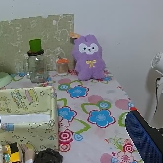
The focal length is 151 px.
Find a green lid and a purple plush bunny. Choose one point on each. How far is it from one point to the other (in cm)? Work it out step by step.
Green lid: pixel (35, 45), depth ≈ 61.9 cm
Purple plush bunny: pixel (89, 57), depth ≈ 65.1 cm
Difference in the image plane ≈ 23.7 cm
Depth difference = 65.1 − 61.9 = 3.2 cm
Straight-line distance = √(difference in the image plane² + depth difference²) = √(23.7² + 3.2²) = 23.9 cm
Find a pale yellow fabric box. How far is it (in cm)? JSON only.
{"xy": [24, 116], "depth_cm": 42.8}
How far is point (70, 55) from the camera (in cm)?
77.6
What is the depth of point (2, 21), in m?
0.701
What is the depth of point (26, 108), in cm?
42.7
